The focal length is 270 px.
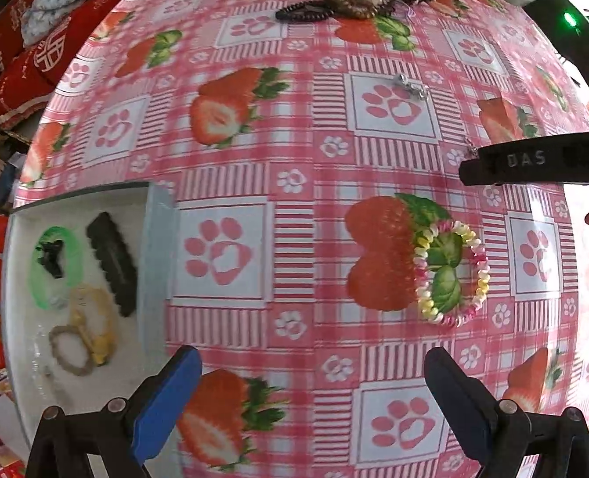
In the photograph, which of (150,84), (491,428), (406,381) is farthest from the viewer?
(150,84)

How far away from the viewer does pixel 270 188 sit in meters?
0.181

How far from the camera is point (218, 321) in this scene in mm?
165

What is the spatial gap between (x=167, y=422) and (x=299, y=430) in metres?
0.113

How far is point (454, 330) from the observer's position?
0.504 ft

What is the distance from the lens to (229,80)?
0.206 m

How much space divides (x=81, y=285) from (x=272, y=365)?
169 millimetres

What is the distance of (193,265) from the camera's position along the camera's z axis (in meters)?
0.174

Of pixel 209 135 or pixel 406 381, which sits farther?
pixel 209 135

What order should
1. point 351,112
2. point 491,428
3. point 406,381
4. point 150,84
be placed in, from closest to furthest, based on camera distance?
point 491,428 → point 406,381 → point 351,112 → point 150,84

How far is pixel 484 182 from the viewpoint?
0.490ft

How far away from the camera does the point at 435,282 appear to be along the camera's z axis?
0.529ft

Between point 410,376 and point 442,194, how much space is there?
130 millimetres

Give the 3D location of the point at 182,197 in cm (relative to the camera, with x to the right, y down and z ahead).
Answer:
(-8.2, -3.2, 18.6)

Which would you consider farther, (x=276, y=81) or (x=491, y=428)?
(x=276, y=81)

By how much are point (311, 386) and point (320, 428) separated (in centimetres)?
3.3

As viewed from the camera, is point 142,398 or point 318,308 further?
point 318,308

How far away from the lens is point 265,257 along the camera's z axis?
0.172 m

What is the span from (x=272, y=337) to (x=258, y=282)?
0.117ft

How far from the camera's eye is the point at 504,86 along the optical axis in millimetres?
195

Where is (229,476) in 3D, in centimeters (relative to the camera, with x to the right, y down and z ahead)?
(-5.4, 17.7, 14.2)

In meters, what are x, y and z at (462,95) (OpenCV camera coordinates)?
(0.153, -0.142, 0.194)

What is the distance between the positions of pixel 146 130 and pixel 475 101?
11.90 inches
